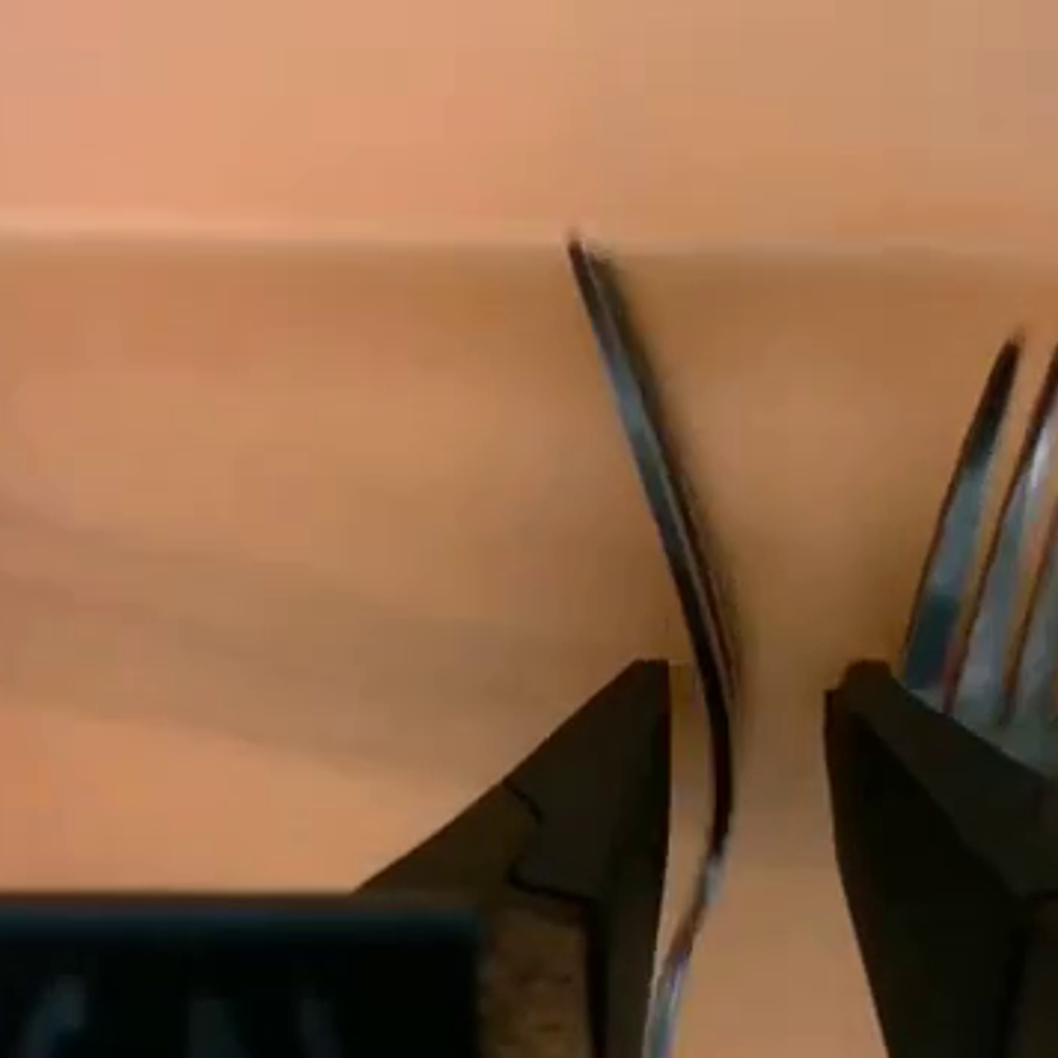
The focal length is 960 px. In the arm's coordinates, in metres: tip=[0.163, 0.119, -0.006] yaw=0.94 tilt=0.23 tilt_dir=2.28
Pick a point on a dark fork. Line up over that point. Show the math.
Dark fork: pixel (676, 566)
Going straight down, the gripper lands at: (746, 702)
Gap right in the image ≈ -0.008 m
Gap up in the image ≈ 0.016 m
Image right, in the arm's axes = (cos(yaw), sin(yaw)) = (cos(0.94), sin(0.94)) = (0.590, 0.808)
Image up, in the arm's axes = (-sin(yaw), cos(yaw)) = (-0.808, 0.590)
Move = gap right * image right + gap up * image up = -0.008 * (0.590, 0.808) + 0.016 * (-0.808, 0.590) = (-0.018, 0.003) m
Target = tip + move = (0.163, 0.119) + (-0.018, 0.003) = (0.145, 0.122) m
Distance to move = sqrt((-0.018)^2 + 0.003^2) = 0.018 m
Lined up to begin with (within 0.02 m)? 0.018 < 0.02, so yes
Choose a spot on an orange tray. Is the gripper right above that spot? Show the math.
Orange tray: pixel (141, 536)
Going straight down, the gripper lands at: (746, 702)
Gap right in the image ≈ -0.068 m
Gap up in the image ≈ 0.018 m
Image right, in the arm's axes = (cos(yaw), sin(yaw)) = (cos(0.94), sin(0.94)) = (0.590, 0.808)
Image up, in the arm's axes = (-sin(yaw), cos(yaw)) = (-0.808, 0.590)
Move = gap right * image right + gap up * image up = -0.068 * (0.590, 0.808) + 0.018 * (-0.808, 0.590) = (-0.055, -0.044) m
Target = tip + move = (0.163, 0.119) + (-0.055, -0.044) = (0.108, 0.075) m
Distance to move = sqrt((-0.055)^2 + (-0.044)^2) = 0.070 m
Lined up (within 0.02 m)? 0.070 >= 0.02, so no
